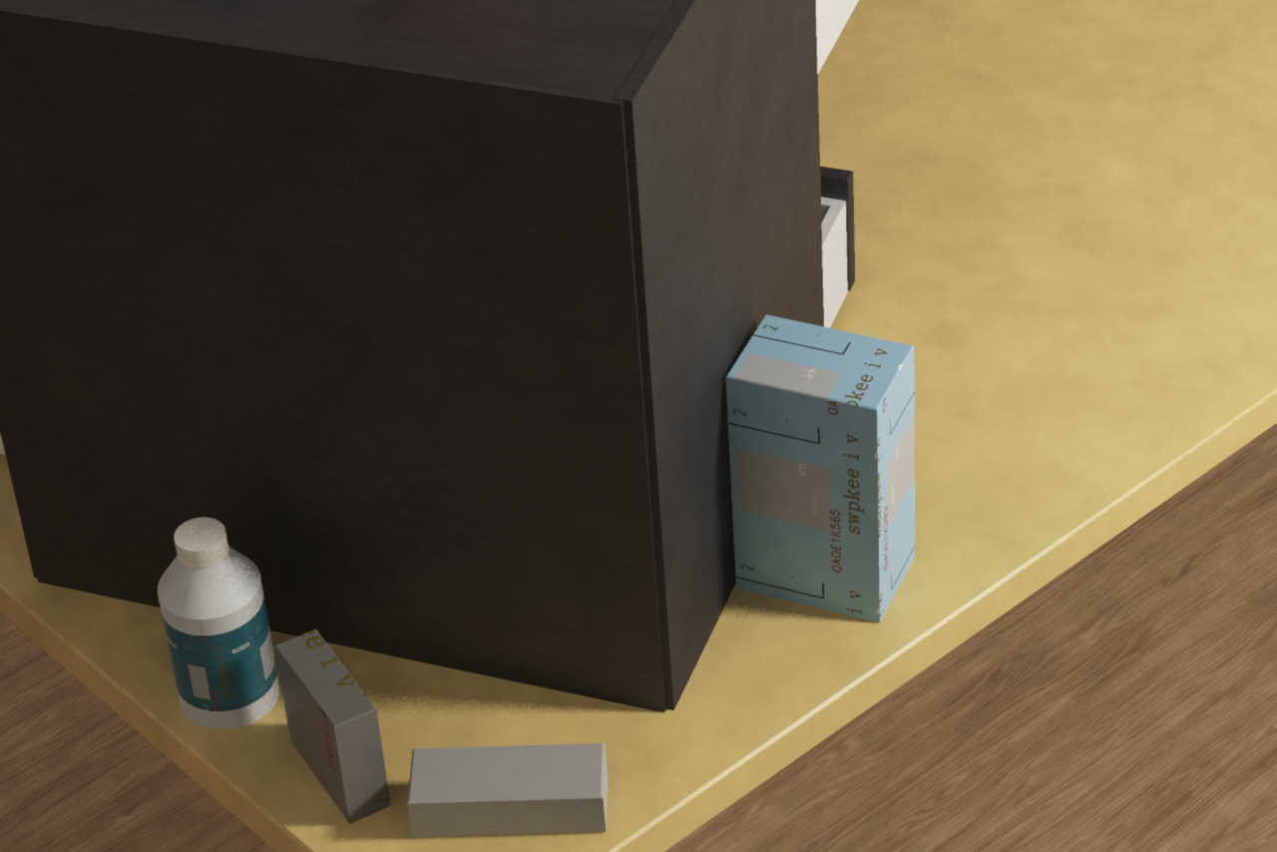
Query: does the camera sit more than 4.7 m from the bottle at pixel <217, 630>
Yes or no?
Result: no
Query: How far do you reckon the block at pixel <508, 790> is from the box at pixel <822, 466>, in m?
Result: 0.27
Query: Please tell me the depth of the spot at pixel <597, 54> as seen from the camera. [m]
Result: 1.71
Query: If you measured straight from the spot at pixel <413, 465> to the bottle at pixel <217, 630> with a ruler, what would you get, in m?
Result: 0.15
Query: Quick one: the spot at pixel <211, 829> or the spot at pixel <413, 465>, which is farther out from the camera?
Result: spot at pixel <211, 829>
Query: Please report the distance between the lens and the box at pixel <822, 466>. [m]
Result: 1.93
